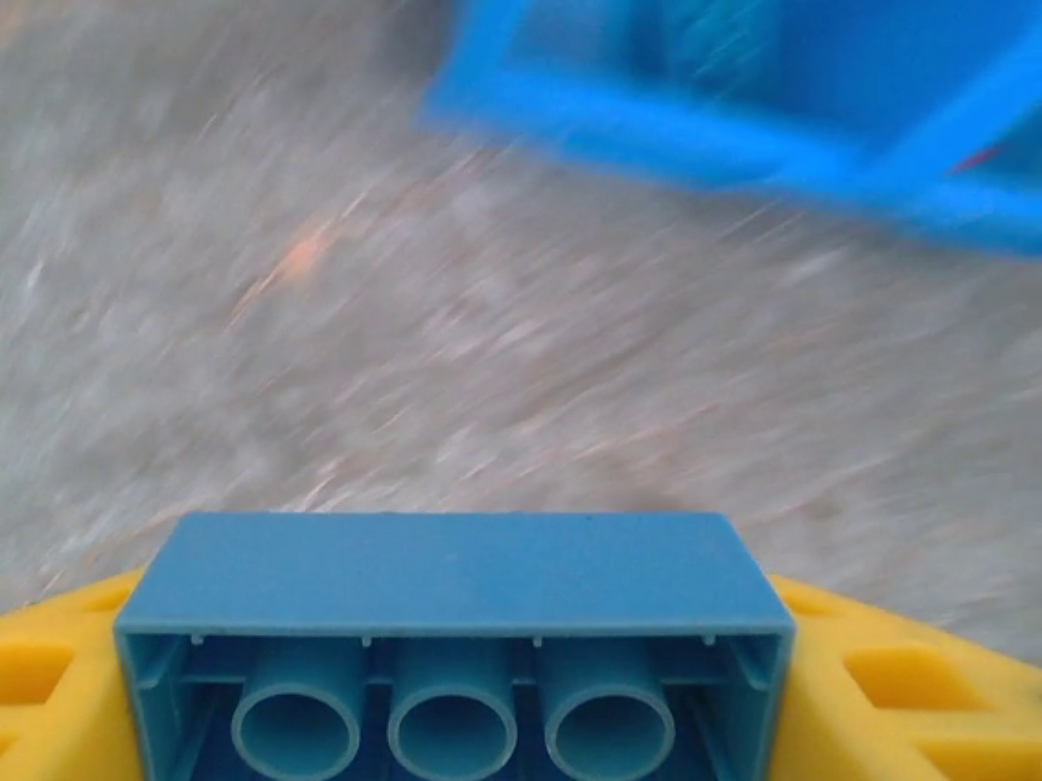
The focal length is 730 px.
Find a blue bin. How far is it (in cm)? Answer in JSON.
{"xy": [831, 52], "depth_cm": 25.0}
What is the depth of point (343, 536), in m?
0.08
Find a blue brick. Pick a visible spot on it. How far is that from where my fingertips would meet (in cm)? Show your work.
Where the fingertips would meet: at (453, 608), depth ≈ 9.4 cm
Blue brick: at (405, 669), depth ≈ 7.5 cm
Forward = object depth - fingertip depth = 7.5 - 9.4 = -1.9 cm
Right of the fingertips ≈ -0.5 cm
Down from the fingertips ≈ -0.1 cm
Straight-line distance = √(forward² + right² + down²) = √((-1.9)² + (-0.5)² + (-0.1)²) = 2.0 cm
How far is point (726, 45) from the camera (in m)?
0.26
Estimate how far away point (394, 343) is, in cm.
25.2
